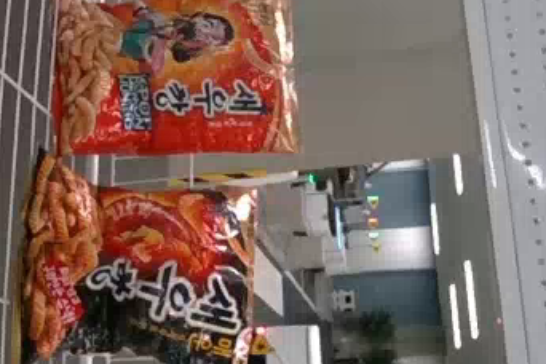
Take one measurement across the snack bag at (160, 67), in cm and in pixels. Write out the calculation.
Physical span ≈ 20.0 cm
Edges: (56, 68), (290, 66)
Span in pixels = √((290 − 56)² + (68 − 66)²) = 234 px
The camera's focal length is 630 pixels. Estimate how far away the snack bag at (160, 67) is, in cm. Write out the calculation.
Depth = focal length × physical span / span in pixels = 630 × 20.0 / 234 = 53.8 cm
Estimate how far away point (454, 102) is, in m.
1.80
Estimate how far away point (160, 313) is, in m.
0.48
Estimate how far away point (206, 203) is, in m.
0.50
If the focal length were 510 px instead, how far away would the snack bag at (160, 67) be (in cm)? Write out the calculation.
Depth = focal length × physical span / span in pixels = 510 × 20.0 / 234 = 43.6 cm
